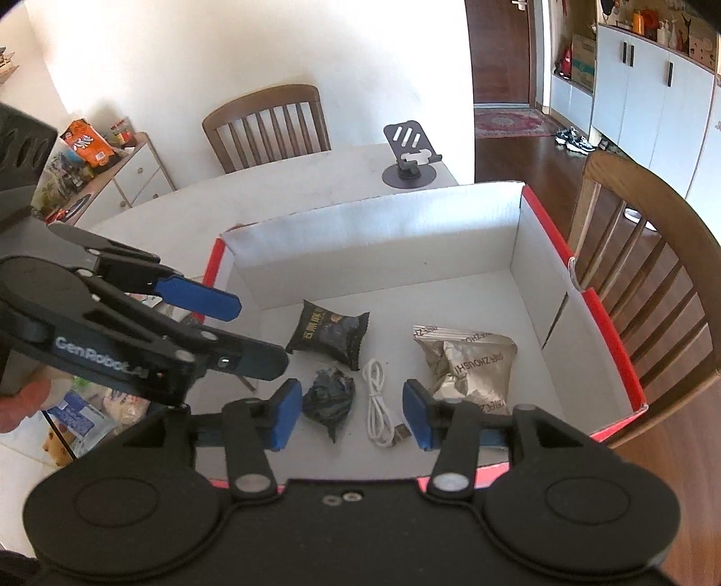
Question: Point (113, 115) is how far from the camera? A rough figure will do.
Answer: 0.95 m.

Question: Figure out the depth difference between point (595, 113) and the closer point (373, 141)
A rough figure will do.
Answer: 0.38 m.

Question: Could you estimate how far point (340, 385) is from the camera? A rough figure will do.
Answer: 0.26 m.

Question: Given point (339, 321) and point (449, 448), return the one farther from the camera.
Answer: Point (339, 321).

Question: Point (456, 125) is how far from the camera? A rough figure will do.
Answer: 1.12 m.

